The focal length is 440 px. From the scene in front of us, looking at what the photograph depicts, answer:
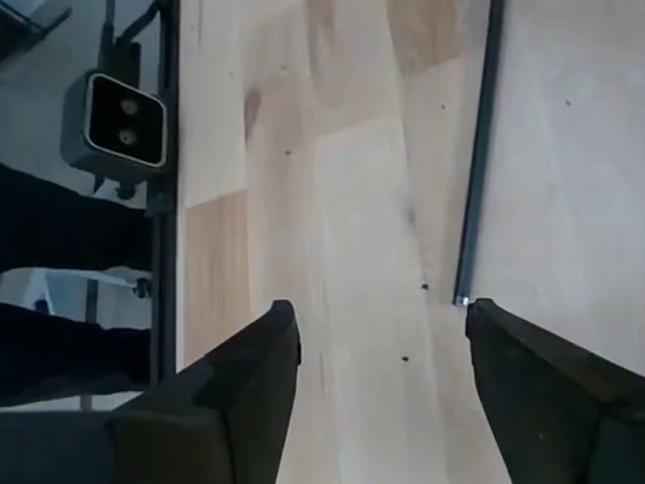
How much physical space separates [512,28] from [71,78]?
243.5 centimetres

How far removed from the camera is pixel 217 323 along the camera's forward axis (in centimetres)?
22.0

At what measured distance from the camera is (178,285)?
24.1 cm

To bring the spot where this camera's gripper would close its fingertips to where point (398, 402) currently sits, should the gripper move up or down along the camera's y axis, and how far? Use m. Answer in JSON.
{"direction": "down", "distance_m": 0.042}

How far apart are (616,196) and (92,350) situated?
0.87m

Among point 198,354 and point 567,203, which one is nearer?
point 567,203

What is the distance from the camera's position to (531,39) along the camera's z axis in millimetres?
158

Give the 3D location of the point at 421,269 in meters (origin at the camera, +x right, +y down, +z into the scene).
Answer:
(0.038, 0.011, 0.166)

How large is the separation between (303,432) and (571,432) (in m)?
0.14

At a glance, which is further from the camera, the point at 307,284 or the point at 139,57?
the point at 139,57

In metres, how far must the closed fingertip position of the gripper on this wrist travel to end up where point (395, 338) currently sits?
0.06

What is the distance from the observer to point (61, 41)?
7.444ft

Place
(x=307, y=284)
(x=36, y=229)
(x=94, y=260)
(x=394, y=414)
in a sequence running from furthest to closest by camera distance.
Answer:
(x=94, y=260), (x=36, y=229), (x=307, y=284), (x=394, y=414)

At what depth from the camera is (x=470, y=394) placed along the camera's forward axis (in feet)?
0.48

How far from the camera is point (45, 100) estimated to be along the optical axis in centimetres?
223.7

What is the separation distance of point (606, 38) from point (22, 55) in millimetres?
3138

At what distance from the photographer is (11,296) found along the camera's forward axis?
5.977 ft

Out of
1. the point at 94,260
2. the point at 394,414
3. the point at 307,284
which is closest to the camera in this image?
the point at 394,414

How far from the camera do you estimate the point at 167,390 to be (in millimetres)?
64

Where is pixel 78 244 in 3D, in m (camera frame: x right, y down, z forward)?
(-0.459, 0.004, 0.839)

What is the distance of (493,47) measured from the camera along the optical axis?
0.17 metres

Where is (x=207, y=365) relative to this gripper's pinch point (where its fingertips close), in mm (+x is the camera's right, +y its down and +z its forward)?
(-35, 1, -36)

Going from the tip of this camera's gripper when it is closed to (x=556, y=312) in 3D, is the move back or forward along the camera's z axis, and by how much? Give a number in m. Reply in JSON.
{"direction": "forward", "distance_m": 0.029}

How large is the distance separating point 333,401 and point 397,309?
0.05m

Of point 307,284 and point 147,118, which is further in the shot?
point 147,118

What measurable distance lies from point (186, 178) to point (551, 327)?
20.3 cm

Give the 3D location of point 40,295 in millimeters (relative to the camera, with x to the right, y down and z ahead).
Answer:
(-1025, 194, 1624)
